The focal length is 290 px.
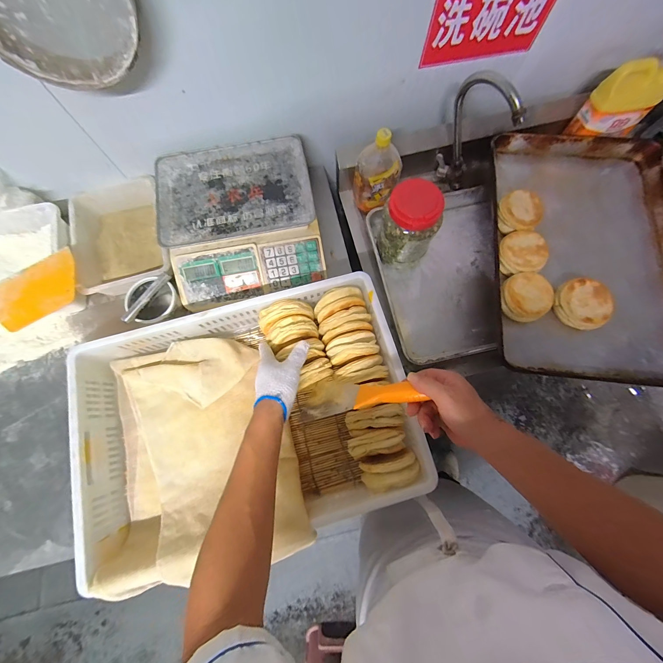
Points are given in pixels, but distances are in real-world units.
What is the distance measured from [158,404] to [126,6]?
66.1 cm

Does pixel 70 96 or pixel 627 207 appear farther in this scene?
pixel 627 207

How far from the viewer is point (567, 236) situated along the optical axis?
2.309 feet

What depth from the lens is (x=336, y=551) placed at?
4.286ft

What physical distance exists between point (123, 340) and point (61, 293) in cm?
19.5

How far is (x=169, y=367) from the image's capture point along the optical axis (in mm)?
618

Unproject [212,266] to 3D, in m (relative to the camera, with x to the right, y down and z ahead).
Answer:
(-0.266, -0.145, 0.638)

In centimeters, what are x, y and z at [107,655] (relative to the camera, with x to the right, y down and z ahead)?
(-97.2, 140.5, 123.7)

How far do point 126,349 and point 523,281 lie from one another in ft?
2.84

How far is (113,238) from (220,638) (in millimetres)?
830

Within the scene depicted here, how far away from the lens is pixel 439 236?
742mm

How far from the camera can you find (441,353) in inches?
26.57

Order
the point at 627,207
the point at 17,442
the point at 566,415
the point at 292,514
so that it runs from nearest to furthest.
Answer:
the point at 292,514
the point at 17,442
the point at 627,207
the point at 566,415

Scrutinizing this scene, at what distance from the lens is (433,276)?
2.392ft

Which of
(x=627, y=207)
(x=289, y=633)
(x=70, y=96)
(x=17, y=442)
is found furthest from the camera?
(x=289, y=633)

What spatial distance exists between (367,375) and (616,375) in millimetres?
530

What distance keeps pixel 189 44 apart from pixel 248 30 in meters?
0.12

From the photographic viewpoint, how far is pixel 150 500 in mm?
564

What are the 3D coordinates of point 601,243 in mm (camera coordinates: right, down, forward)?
(646, -210, 684)

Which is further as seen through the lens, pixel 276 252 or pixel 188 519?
pixel 276 252

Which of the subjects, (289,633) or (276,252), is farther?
(289,633)

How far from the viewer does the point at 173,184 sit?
66.0cm

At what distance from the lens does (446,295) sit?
716mm
